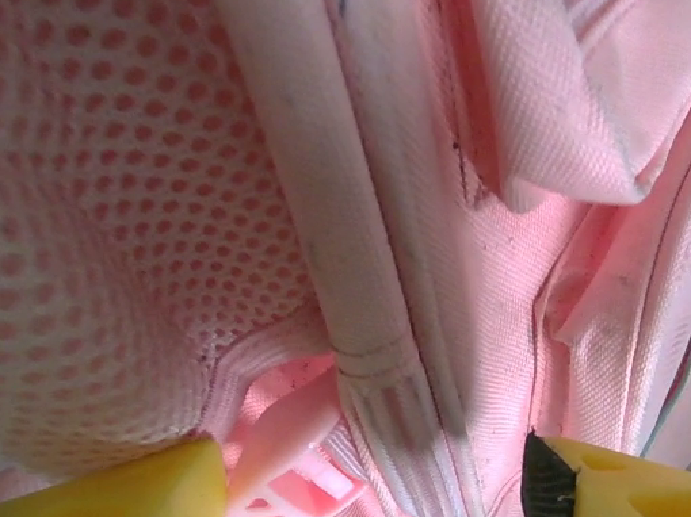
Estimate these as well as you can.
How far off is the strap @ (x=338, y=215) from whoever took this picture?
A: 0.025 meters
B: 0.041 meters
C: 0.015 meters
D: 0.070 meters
D: 0.070 meters
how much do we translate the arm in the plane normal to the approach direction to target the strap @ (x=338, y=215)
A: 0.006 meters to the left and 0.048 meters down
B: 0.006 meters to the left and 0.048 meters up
B: 0.006 meters to the left and 0.048 meters up
